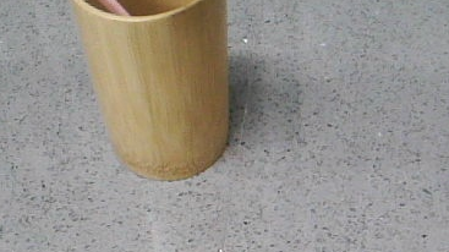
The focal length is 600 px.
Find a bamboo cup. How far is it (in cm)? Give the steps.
Position in the image: (159, 60)
Edges: (85, 51), (226, 46)
Apparent span = √((226 − 85)² + (51 − 46)²) = 141 px
True span ≈ 7.4 cm
Depth = focal length × true span / apparent span = 600 × 7.4 / 141 = 31.5 cm
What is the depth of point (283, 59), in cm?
44.7
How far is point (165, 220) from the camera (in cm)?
36.7
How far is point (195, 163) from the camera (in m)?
0.376
